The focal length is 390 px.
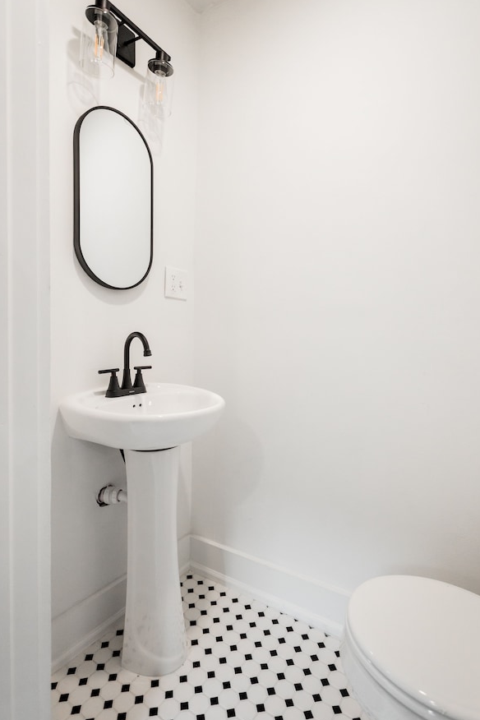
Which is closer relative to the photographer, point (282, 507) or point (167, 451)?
point (167, 451)

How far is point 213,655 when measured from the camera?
4.20 ft

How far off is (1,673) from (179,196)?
5.19 feet

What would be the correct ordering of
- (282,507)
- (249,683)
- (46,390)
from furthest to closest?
1. (282,507)
2. (249,683)
3. (46,390)

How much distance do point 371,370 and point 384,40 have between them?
3.56ft

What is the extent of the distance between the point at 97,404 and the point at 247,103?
1312 millimetres

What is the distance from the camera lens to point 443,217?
1.18m

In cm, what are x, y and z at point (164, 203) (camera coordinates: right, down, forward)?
(-30, -64, 157)

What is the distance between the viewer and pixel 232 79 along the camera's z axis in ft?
5.23

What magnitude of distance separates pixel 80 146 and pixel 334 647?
186 centimetres

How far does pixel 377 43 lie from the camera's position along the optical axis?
4.14 ft

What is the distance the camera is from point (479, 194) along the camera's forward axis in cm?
113

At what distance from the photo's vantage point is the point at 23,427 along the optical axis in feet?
2.54

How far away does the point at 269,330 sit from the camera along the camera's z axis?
153 cm

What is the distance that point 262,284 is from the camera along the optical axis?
1536 millimetres

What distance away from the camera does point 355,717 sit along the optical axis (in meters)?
1.09

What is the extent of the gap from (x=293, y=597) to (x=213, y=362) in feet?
3.21

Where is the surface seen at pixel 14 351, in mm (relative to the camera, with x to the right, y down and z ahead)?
(-435, -17, 753)

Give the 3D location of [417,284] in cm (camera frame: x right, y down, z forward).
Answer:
(57, -24, 122)

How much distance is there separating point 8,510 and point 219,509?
1065mm

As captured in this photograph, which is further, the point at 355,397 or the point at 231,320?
the point at 231,320

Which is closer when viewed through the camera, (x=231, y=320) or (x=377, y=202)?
(x=377, y=202)

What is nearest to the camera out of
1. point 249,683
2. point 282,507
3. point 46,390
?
point 46,390
